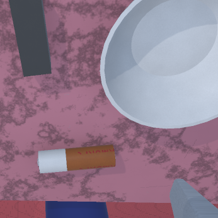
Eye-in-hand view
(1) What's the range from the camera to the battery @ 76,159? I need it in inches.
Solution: 12.3 inches
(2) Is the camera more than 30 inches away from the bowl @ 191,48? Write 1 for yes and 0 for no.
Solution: 0
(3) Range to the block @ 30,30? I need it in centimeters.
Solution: 22.7 centimeters
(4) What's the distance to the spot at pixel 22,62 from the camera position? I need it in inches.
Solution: 9.5 inches
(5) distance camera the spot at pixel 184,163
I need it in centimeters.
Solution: 36.2 centimeters
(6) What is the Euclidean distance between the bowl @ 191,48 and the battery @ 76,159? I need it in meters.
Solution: 0.134 meters
